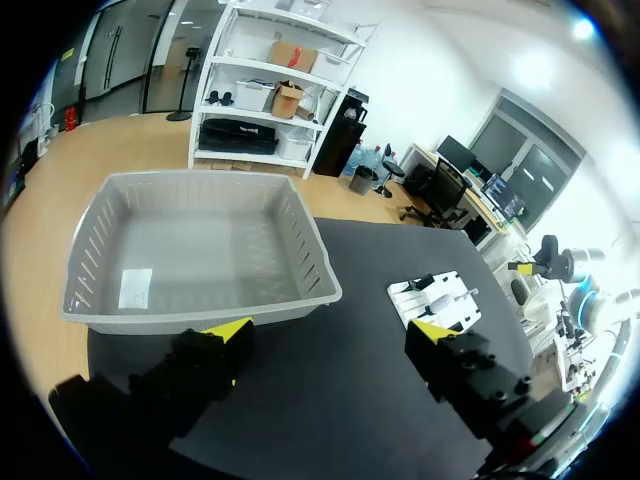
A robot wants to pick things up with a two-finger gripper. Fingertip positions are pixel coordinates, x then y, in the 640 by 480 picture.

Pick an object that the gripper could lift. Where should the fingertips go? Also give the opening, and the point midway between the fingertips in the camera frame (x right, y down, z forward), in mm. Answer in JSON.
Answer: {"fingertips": [[429, 298], [440, 317]], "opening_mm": 44, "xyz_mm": [198, 118, 348]}

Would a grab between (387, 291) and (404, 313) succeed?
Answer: No

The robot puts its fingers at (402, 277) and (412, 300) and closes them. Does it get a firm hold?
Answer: Yes

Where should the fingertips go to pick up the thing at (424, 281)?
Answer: [[400, 281], [414, 297]]

